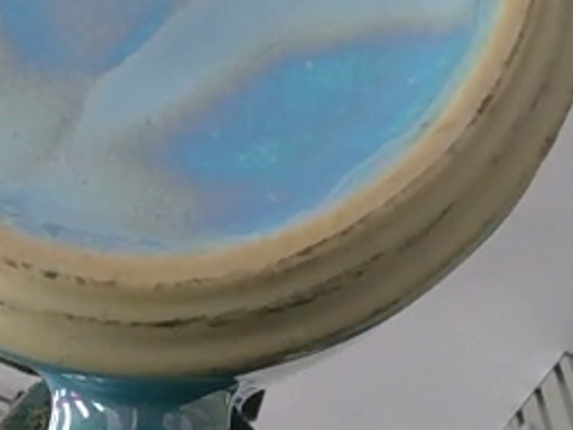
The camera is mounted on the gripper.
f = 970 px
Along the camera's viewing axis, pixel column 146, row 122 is 9 centimeters out.
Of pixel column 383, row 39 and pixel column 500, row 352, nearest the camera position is pixel column 383, row 39.
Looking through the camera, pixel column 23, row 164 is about 9 centimeters away.
